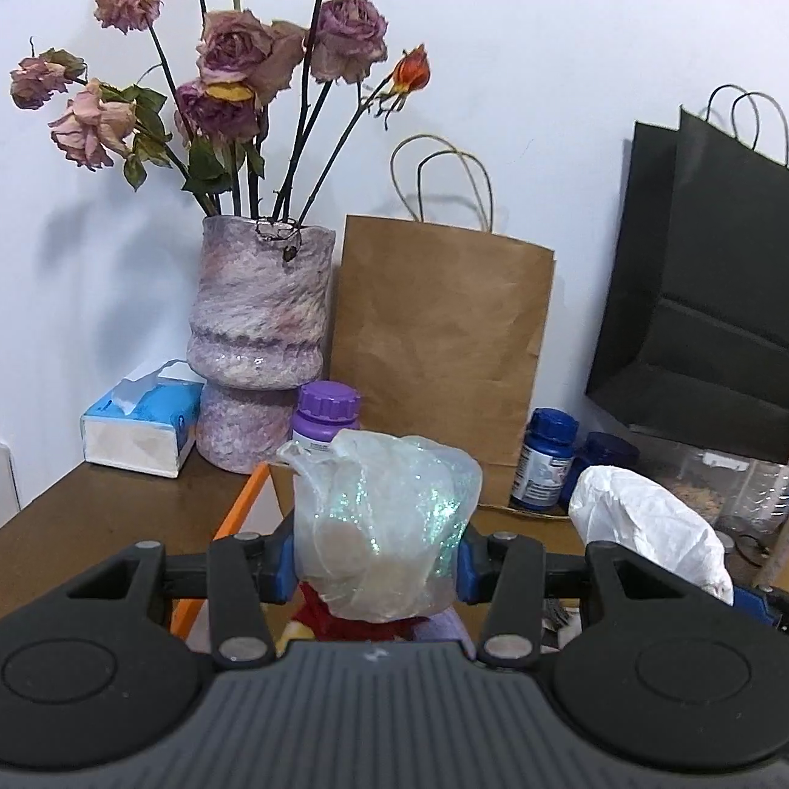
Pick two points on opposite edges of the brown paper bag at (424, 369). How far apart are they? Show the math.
Actual size ≈ 20.0 cm
Opposite edges: (330, 358), (534, 383)
Apparent size = √((534 − 330)² + (383 − 358)²) = 206 px
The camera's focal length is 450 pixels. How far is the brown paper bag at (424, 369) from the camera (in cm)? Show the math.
Depth = focal length × actual size ÷ apparent size = 450 × 20.0 ÷ 206 = 43.7 cm
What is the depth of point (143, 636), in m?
0.056
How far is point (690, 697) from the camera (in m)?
0.039
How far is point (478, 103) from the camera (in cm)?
39.1
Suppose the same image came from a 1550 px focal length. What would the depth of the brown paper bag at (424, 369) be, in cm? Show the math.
Depth = focal length × actual size ÷ apparent size = 1550 × 20.0 ÷ 206 = 150.5 cm
